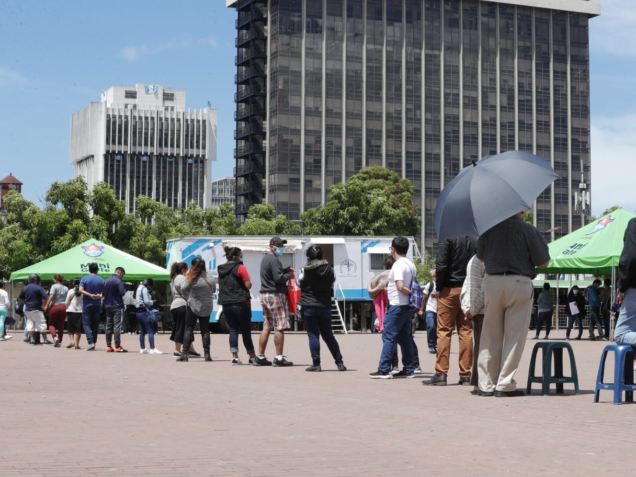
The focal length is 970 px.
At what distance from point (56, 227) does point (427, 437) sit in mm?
44226

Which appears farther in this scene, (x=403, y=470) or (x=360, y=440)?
(x=360, y=440)

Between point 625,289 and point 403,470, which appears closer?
point 403,470

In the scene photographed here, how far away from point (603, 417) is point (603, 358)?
3.94 ft

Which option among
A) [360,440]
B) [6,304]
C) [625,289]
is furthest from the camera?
[6,304]

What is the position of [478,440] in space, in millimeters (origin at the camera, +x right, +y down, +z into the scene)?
(1158, 1456, 6992)

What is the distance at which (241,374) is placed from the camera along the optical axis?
13548 mm

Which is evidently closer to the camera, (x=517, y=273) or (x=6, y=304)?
(x=517, y=273)

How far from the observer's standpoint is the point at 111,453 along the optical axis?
6.42 meters

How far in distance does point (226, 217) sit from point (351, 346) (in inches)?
1952

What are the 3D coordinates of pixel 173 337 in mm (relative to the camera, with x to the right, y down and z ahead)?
(-2659, 1829, 17945)

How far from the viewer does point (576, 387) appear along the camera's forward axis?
10252mm

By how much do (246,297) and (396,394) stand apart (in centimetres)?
538

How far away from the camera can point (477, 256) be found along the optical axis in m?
10.1

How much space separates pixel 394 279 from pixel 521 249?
2796 mm

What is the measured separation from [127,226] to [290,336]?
2187 centimetres

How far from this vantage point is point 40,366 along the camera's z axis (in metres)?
15.7

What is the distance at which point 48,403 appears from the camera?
9.68m

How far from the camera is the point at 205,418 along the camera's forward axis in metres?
8.32

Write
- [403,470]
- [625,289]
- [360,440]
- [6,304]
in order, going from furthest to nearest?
[6,304] > [625,289] > [360,440] > [403,470]

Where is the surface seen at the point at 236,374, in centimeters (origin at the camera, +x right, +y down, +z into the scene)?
(-114, 190, 1357)

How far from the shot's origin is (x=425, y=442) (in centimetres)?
690

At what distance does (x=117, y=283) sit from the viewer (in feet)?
65.9
